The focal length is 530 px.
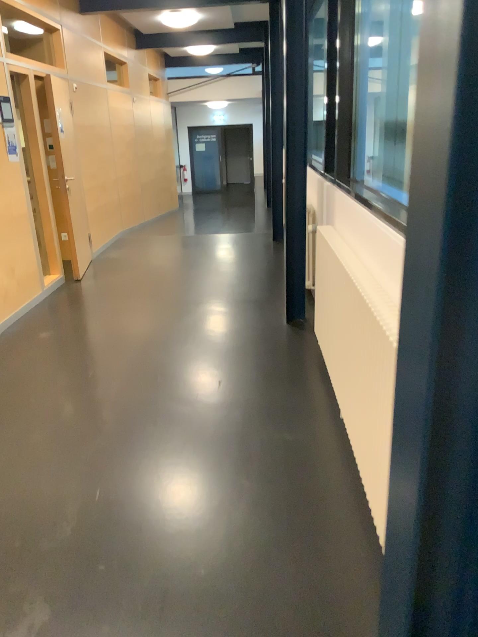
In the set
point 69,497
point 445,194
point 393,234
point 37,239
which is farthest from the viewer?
point 37,239

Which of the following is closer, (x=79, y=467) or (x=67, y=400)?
(x=79, y=467)

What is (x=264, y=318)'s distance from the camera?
4262 mm

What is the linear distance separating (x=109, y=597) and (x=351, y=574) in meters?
0.82

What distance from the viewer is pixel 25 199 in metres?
4.59

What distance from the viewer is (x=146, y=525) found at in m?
2.07

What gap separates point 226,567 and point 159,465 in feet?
2.27

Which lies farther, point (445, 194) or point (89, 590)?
point (89, 590)

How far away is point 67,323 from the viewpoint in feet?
14.2

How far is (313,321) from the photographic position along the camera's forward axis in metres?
3.49

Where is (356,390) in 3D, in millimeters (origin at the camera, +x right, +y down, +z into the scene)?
(495, 332, 2209)

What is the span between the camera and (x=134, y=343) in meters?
3.88

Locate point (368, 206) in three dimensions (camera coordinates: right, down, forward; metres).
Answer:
(0.63, -0.51, 2.56)

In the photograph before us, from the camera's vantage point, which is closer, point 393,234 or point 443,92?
point 443,92

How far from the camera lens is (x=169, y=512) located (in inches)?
84.1

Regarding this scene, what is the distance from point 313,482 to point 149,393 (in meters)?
1.24

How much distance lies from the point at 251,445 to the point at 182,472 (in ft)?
1.25

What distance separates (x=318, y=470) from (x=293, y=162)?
2204mm

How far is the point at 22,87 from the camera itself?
4.50m

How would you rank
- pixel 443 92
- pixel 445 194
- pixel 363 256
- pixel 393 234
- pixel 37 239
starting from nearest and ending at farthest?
pixel 443 92, pixel 445 194, pixel 393 234, pixel 363 256, pixel 37 239

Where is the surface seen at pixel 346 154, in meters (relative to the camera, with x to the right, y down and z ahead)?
(0.77, -1.11, 3.73)

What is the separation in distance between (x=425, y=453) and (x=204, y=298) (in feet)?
13.3

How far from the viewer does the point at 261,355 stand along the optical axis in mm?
3605
